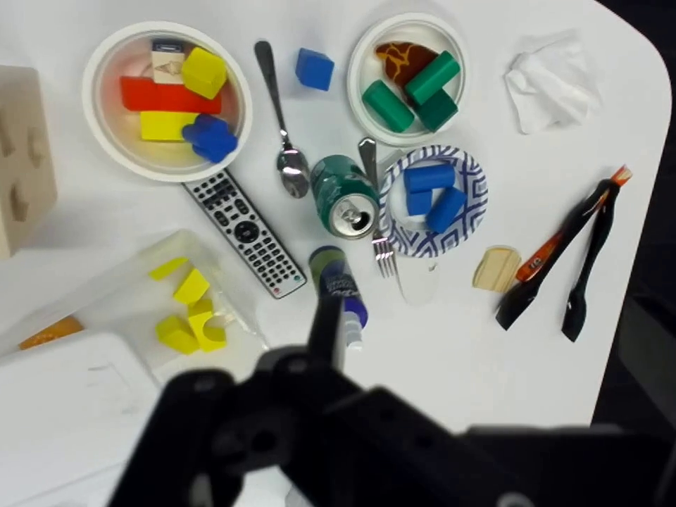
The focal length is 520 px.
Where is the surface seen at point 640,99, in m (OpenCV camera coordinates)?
(0.408, -0.208, 0.666)

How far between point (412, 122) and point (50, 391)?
0.492 m

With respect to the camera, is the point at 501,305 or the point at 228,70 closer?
the point at 228,70

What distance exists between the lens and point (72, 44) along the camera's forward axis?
536mm

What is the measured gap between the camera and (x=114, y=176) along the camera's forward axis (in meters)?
0.601

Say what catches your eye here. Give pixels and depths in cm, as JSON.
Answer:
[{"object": "white bowl", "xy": [91, 102], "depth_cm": 51.1}, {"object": "crumpled napkin", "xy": [552, 83], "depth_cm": 60.7}, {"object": "blue block", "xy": [314, 70], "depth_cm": 55.2}]

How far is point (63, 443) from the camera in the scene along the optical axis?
0.603 metres

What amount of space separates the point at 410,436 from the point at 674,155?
178.6 centimetres

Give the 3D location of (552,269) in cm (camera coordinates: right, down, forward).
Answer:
(33.0, 2.4, 76.9)

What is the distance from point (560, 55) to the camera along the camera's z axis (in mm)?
620

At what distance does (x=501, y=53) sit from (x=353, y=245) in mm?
301

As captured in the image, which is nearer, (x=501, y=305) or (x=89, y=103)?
(x=89, y=103)

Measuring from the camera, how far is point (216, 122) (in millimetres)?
526

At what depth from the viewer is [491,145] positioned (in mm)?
659

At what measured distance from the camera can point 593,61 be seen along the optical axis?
2.077ft

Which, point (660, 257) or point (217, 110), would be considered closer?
point (217, 110)

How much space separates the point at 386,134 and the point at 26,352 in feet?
1.449

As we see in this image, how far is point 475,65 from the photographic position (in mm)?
609
